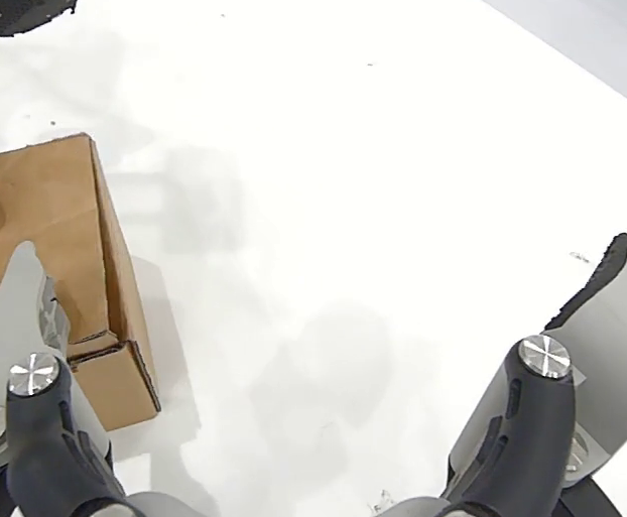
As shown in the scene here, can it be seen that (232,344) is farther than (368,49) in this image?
No

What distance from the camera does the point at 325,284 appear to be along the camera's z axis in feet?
0.781

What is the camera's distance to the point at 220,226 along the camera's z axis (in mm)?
247

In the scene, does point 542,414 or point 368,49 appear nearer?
point 542,414

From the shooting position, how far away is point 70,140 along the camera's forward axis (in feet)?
0.530

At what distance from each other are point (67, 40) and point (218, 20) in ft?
0.327

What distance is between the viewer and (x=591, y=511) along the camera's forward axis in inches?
3.17

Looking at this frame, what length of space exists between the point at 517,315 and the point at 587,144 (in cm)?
14.1

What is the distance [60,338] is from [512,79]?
1.063 ft

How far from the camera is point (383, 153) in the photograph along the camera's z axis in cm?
28.2

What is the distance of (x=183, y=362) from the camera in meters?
0.213

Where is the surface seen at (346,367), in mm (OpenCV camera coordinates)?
(11, 51, 220)

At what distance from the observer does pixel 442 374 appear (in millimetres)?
223

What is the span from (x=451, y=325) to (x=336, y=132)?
0.426 ft

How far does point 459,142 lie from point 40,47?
27.3cm

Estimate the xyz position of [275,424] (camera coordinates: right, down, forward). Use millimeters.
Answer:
(-19, 71, 206)

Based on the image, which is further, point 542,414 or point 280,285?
point 280,285

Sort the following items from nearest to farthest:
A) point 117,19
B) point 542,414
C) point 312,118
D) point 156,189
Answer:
1. point 542,414
2. point 156,189
3. point 312,118
4. point 117,19

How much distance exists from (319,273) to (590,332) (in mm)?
169

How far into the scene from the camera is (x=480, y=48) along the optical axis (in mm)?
340

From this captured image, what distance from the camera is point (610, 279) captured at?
0.081 m

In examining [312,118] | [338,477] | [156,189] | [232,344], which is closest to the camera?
[338,477]

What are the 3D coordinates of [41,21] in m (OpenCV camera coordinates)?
(-0.128, -0.107, 0.210)
